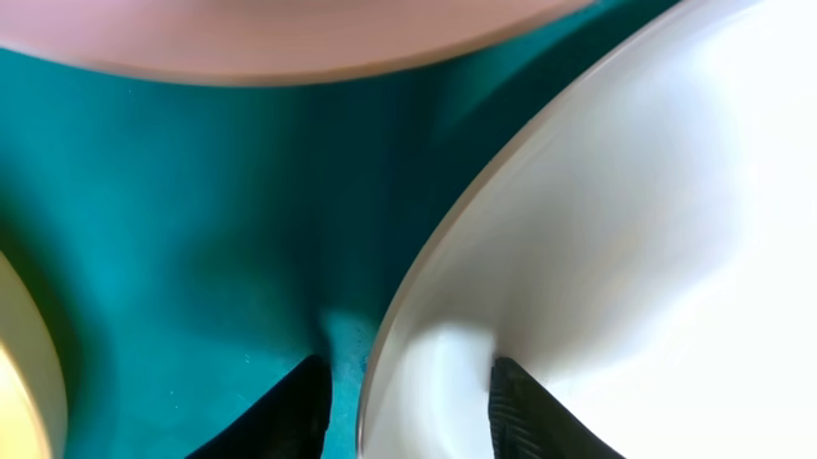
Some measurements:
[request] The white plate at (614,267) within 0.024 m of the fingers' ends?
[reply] no
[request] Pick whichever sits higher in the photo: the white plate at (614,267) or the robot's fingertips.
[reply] the white plate at (614,267)
